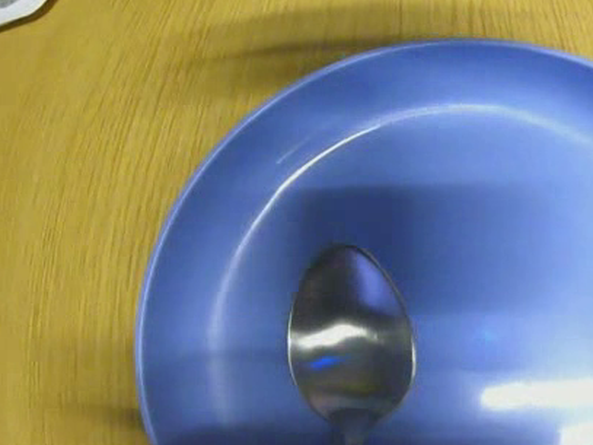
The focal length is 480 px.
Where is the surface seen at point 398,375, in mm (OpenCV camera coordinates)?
(30, 52, 133)

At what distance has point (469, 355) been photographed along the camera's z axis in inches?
5.32

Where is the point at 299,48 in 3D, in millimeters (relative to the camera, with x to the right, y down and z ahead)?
(-1, -88, 199)

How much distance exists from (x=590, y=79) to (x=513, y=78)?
26 mm

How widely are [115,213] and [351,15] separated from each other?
0.144 meters

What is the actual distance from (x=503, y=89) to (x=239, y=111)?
10.5cm

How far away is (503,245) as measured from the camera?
14.2 cm

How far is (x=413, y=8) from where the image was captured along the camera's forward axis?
0.627 feet

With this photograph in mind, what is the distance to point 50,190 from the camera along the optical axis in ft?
0.729

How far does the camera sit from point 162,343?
0.479 ft

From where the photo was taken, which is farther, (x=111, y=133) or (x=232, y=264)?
(x=111, y=133)

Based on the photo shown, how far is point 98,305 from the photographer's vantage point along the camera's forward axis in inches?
7.55

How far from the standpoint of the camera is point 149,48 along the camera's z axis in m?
0.230

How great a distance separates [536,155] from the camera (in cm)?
14.4

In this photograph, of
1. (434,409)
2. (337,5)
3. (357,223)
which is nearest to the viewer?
(434,409)

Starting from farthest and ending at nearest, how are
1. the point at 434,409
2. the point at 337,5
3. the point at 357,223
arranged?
the point at 337,5 > the point at 357,223 > the point at 434,409

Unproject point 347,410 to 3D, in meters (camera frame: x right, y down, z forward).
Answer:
(0.014, 0.064, 0.131)

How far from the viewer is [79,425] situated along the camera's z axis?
0.589 feet

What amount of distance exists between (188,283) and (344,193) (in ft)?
0.203

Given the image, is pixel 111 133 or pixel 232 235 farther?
pixel 111 133

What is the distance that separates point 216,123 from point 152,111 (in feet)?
0.126

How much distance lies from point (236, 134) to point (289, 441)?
0.375 feet
